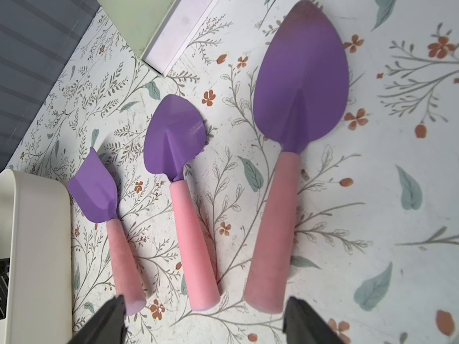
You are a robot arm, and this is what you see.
Seen from the gripper's frame, the fingertips reach the purple shovel at pixel column 301, row 88 by moving 7 cm right, 6 cm up and 14 cm forward.
